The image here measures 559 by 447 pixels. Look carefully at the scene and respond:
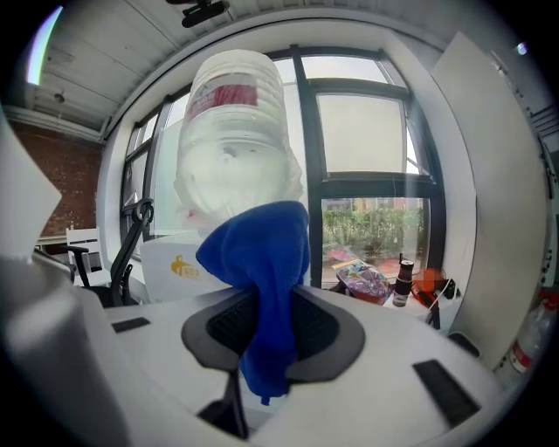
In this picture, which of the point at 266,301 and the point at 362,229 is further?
the point at 362,229

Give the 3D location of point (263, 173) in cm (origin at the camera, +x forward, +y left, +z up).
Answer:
(21.1, 2.5, 7.8)

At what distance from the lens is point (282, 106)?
0.767 ft

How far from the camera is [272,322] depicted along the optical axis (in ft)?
0.30

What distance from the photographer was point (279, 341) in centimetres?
8.6

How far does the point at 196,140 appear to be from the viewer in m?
0.19

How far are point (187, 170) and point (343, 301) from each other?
273 mm

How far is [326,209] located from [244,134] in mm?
736

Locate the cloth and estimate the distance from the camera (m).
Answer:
[261,263], 0.097 m

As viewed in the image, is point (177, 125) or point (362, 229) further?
point (177, 125)

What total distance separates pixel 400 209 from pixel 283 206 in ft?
3.50

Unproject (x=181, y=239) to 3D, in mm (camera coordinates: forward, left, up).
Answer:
(163, 139, -27)

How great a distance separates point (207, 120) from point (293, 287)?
0.898ft

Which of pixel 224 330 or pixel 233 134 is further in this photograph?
pixel 233 134

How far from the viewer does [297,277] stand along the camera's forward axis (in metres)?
0.10

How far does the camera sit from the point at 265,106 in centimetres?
19.7

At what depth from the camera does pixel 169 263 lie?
0.15 m

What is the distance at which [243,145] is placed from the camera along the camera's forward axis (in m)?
0.19
